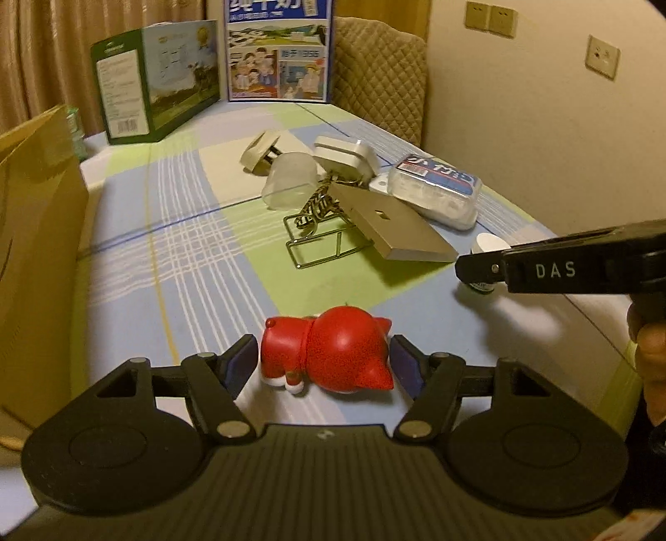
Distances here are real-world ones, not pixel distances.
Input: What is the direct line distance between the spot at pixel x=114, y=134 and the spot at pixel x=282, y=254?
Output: About 17 inches apart.
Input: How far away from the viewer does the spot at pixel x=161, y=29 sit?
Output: 13 inches.
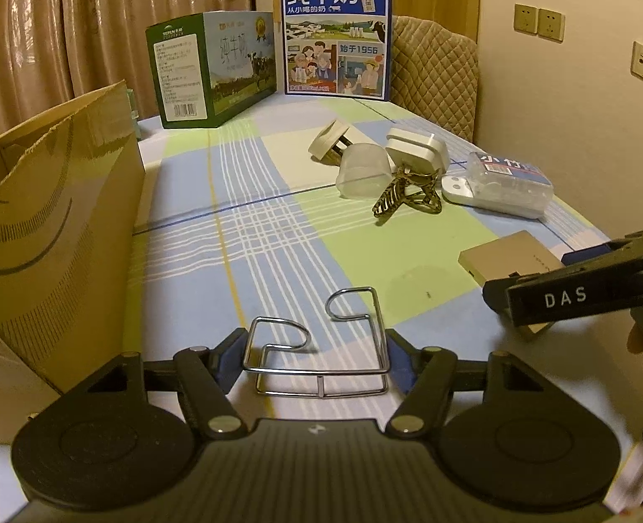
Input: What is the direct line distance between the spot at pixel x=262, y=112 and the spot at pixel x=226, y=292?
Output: About 17 inches apart.
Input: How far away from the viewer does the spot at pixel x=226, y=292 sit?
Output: 8 inches.
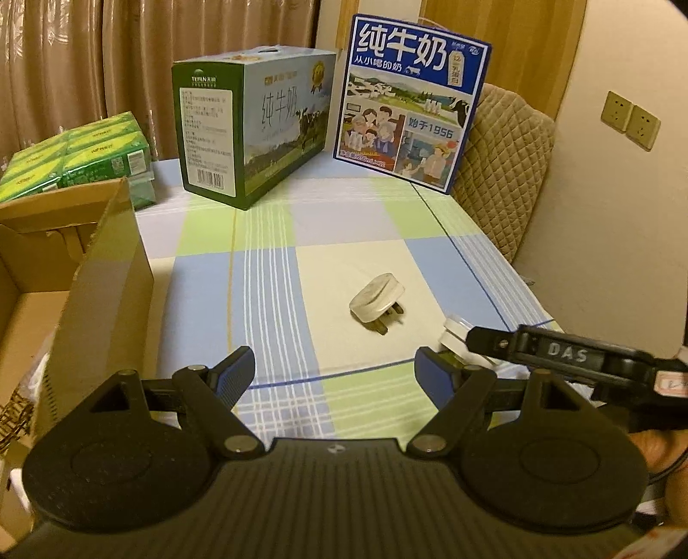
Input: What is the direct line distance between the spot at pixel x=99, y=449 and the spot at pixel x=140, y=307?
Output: About 10 inches apart.
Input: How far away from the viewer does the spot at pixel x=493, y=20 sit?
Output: 18 inches.
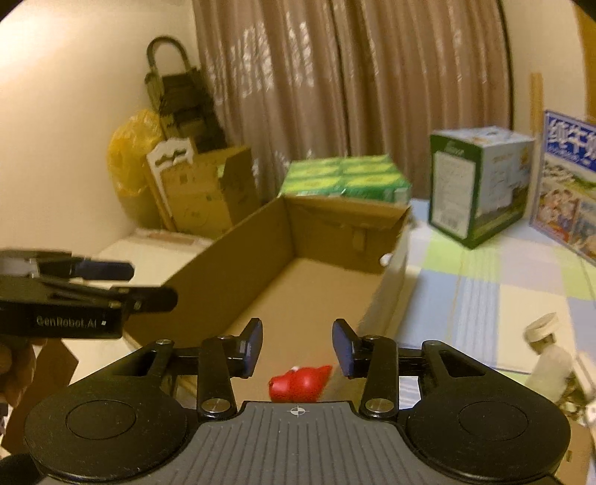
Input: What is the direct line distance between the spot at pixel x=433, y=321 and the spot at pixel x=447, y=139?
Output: About 12 inches apart.
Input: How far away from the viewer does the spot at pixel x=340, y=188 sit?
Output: 20 inches.
